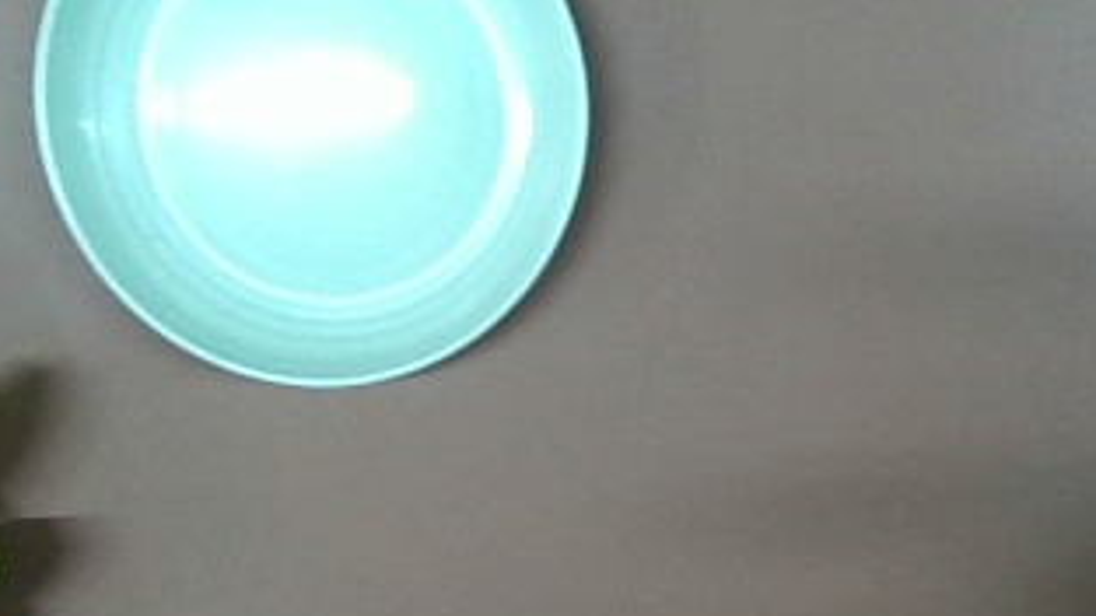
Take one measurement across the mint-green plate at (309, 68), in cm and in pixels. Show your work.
Physical span ≈ 19.8 cm
Opposite edges: (36, 101), (586, 101)
Span in the image = 586 - 36 = 550 px
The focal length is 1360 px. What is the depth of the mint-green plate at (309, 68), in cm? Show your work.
Depth = focal length * physical span / span in the image = 1360 * 19.8 / 550 = 49.0 cm
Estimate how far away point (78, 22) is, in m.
0.49
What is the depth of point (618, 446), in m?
0.54
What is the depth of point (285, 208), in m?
0.51
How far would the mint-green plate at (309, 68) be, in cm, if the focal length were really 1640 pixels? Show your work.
Depth = focal length * physical span / span in the image = 1640 * 19.8 / 550 = 59.0 cm
